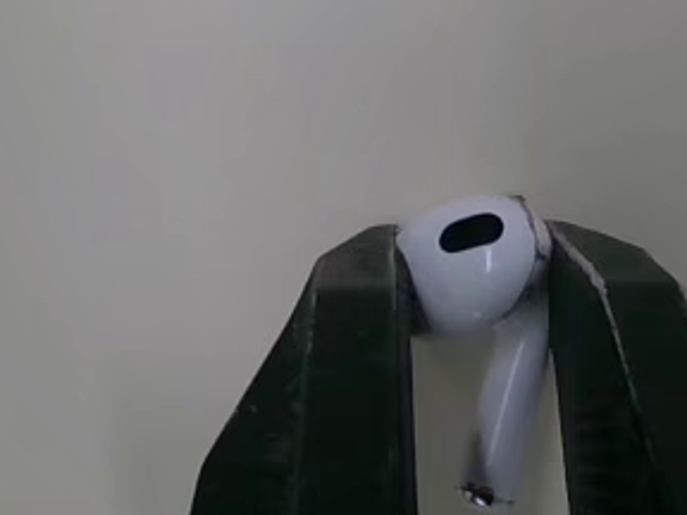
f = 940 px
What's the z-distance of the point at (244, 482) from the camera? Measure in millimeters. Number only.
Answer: 67
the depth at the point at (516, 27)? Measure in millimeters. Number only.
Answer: 96
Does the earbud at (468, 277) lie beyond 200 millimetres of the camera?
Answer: Nope.
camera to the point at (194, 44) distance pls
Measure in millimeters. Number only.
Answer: 101
